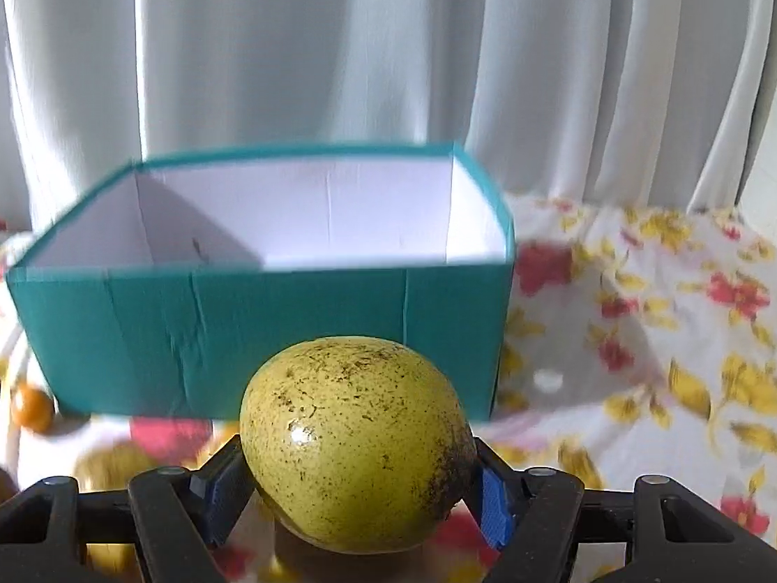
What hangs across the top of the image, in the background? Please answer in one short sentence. A pale curtain hangs across the background.
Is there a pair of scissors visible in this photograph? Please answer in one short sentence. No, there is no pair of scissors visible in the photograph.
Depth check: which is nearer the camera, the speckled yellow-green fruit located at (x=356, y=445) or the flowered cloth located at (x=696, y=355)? the speckled yellow-green fruit
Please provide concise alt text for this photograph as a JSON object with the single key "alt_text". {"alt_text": "A black gripper holds a speckled yellow-green fruit in front of an open teal box on a floral cloth."}
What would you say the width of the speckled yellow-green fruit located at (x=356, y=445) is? around 5 centimeters
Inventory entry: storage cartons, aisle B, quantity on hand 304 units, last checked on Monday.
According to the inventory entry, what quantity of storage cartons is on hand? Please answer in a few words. 304 units
